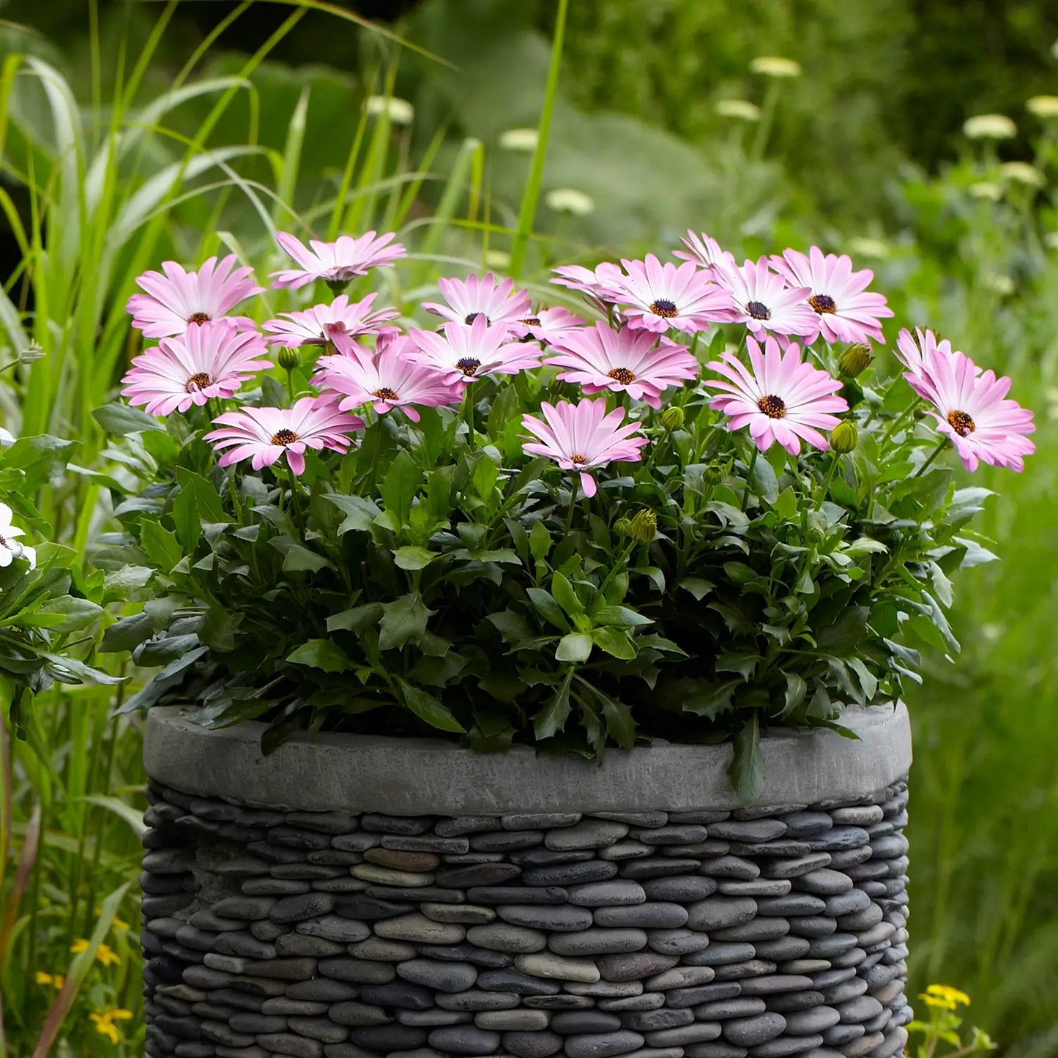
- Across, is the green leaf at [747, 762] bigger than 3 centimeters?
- No.
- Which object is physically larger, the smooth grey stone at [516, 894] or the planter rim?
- The planter rim.
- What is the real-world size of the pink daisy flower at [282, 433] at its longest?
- Around 7.2 centimeters.
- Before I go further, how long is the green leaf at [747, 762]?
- Around 4.3 centimeters.
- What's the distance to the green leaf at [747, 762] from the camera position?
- Around 92.6 centimeters.
